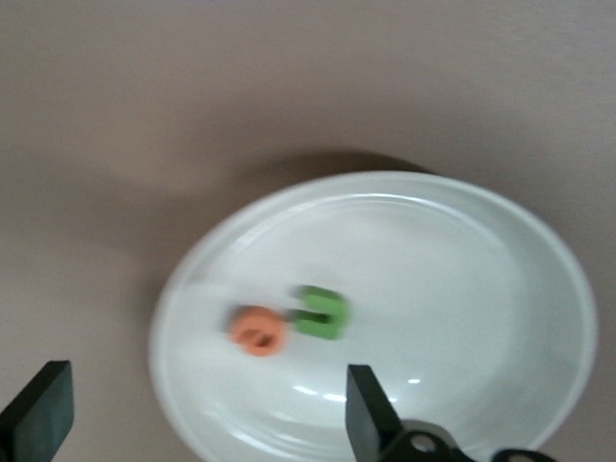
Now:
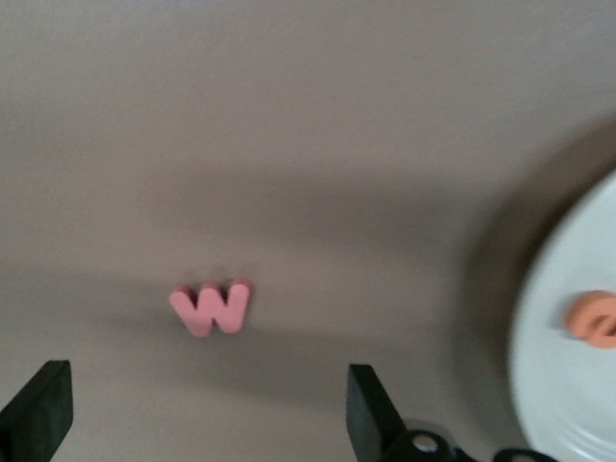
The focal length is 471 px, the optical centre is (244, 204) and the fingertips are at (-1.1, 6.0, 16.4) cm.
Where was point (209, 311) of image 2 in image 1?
out of view
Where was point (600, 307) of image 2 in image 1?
[252, 322]
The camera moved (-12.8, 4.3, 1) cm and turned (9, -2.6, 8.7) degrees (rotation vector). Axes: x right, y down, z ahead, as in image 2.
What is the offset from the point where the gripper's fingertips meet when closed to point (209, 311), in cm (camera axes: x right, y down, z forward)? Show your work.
Match in image 1: out of view, so can't triangulate
Estimated depth ≈ 21.3 cm
Right of the camera = (x - centre x) * depth / focal length = (209 - 244) * 21.3 / 471 = -1.6 cm
Down from the camera = (y - centre y) * depth / focal length = (311 - 204) * 21.3 / 471 = 4.8 cm
From the fingertips = (right, down, depth) - fingertips = (-1.6, 4.8, 21.3) - (-1.1, 6.0, 16.4) = (-0.5, -1.2, 4.9) cm
Between the fingers? no
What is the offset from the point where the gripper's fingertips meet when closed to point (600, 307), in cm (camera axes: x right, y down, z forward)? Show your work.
Match in image 1: (252, 322)
Lens distortion: small
Corrected for the turn = (252, 322) rotated by (-9, 2.6, -8.7) degrees = (299, 400)
Parallax in x = 299 - 600 = -301 px
Pixels from centre = 299 - 244 = 55 px
Depth = (focal length * move right - pixels from centre * move ahead) / parallax = (471 * (-12.8) - 55 * 1) / (-301) = (-6028.8 - 55) / (-301) = -6083.8 / (-301) = 20.2 cm
Right of the camera ≈ 15.5 cm
Down from the camera ≈ 4.5 cm
From the fingertips = (right, down, depth) - fingertips = (15.5, 4.5, 20.2) - (-1.1, 6.0, 16.4) = (16.6, -1.5, 3.8) cm
Between the fingers? no
